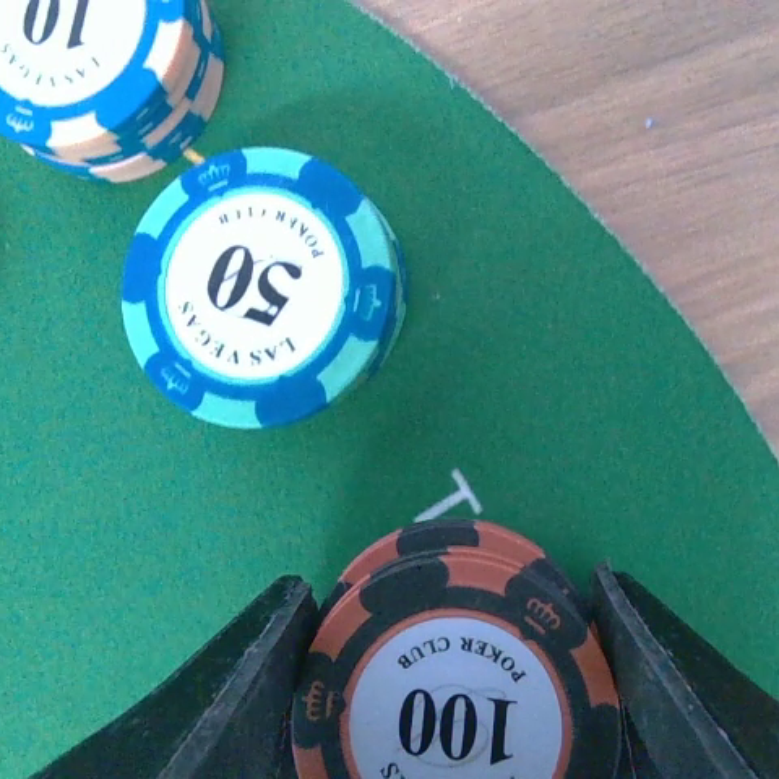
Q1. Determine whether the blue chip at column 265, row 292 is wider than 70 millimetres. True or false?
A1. false

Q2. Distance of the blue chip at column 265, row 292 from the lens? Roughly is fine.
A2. 3 inches

